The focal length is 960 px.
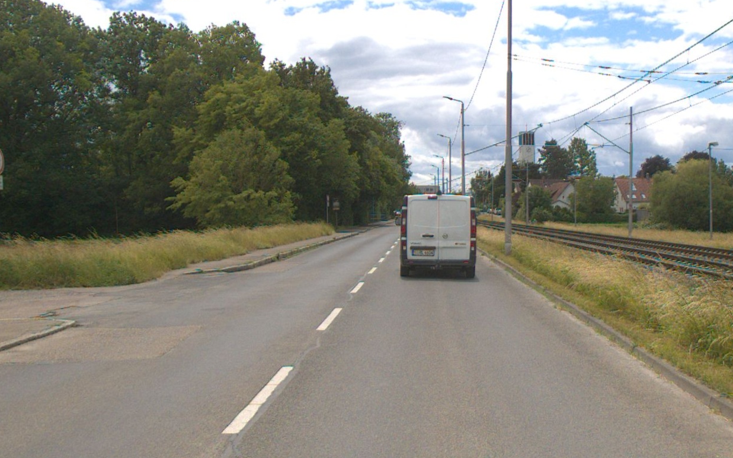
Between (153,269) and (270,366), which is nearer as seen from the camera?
(270,366)

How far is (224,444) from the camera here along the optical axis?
653cm

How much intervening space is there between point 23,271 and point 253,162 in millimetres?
51791

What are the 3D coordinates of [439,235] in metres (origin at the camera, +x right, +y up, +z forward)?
(1.69, -0.15, 22.11)

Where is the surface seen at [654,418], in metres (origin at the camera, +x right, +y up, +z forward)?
(2.21, -1.39, 7.23)

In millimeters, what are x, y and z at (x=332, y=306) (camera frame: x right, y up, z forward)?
(-555, -1220, 15945)

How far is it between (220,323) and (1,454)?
7.48m

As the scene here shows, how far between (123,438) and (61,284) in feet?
54.1

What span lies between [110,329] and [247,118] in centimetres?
6773

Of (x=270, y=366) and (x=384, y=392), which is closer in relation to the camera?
(x=384, y=392)

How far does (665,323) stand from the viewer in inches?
470

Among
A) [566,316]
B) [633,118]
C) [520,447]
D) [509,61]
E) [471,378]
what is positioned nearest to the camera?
[520,447]

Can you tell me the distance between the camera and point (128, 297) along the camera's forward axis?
65.5 ft

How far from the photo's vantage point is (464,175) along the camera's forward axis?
2564 inches

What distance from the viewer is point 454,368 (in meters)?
9.58

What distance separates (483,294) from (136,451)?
12602 millimetres

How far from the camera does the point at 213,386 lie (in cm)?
897

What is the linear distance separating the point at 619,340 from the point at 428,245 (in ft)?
34.6

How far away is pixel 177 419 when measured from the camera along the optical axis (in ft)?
24.2

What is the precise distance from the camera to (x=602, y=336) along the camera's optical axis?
12.3m

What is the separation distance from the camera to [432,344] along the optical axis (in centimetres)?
1137

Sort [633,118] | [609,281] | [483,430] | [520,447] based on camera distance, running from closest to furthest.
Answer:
1. [520,447]
2. [483,430]
3. [609,281]
4. [633,118]

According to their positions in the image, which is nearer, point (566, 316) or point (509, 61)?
point (566, 316)
